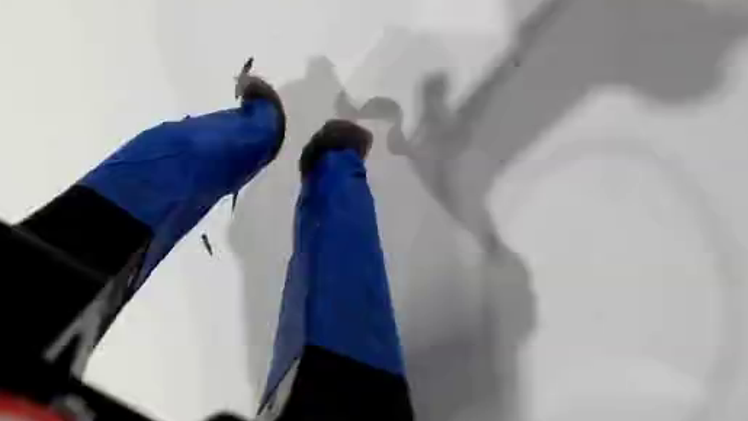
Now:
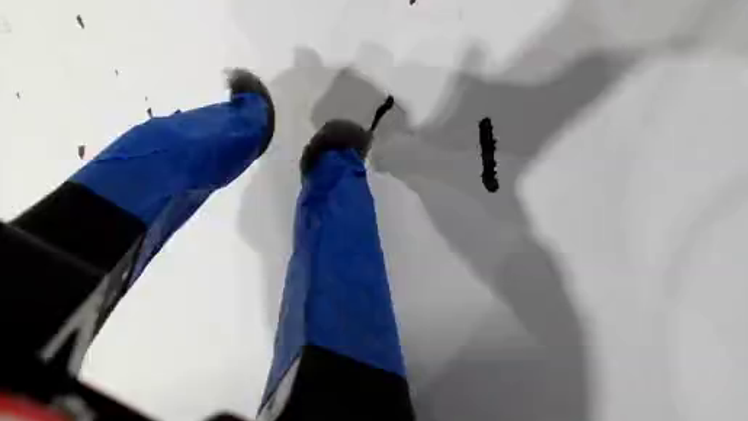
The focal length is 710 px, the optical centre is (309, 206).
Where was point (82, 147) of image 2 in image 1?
hidden
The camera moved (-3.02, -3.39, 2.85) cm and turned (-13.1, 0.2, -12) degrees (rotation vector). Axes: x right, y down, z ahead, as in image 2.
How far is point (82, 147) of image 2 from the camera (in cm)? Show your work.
Same point in image 1: hidden, so can't triangulate
Depth by eye ≈ 20.8 cm
